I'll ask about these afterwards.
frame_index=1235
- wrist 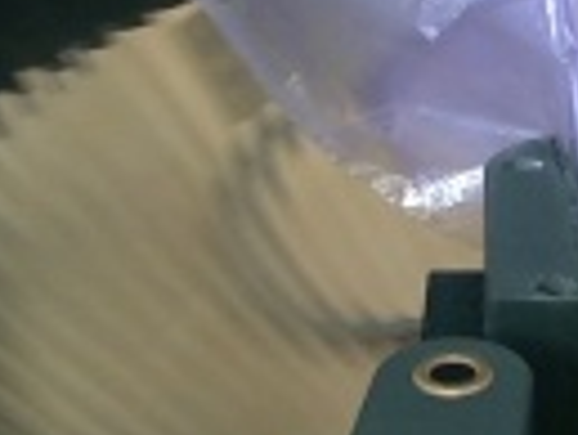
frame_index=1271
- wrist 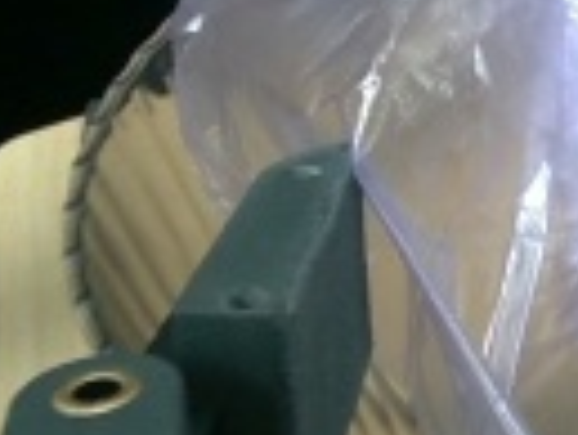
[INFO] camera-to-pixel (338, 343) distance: 3.5 in
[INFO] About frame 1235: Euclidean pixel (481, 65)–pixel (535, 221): 2.4 in
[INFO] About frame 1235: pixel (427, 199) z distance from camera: 5.9 in
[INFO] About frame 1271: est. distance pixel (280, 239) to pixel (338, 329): 0.4 in
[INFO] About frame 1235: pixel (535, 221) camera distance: 3.4 in
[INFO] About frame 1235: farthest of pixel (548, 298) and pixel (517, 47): pixel (517, 47)
